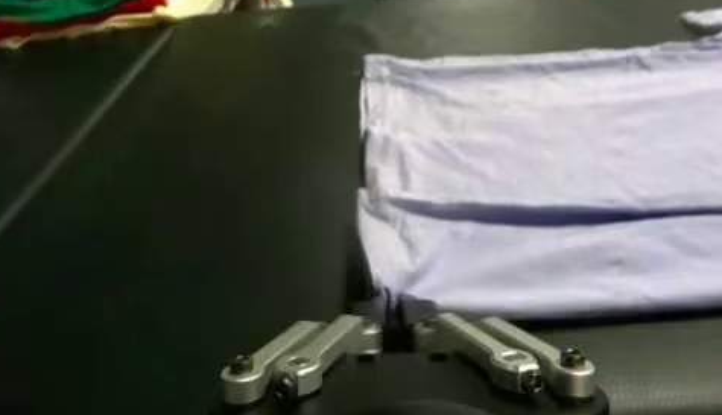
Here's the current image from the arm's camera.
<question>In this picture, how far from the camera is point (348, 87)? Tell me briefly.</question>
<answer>Looks like 46.0 cm.</answer>
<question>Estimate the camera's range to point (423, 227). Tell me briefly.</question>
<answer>29.1 cm from the camera.</answer>
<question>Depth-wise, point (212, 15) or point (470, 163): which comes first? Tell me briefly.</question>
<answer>Pretty sure it's point (470, 163).</answer>
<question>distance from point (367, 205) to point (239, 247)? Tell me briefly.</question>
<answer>roughly 8.1 cm</answer>
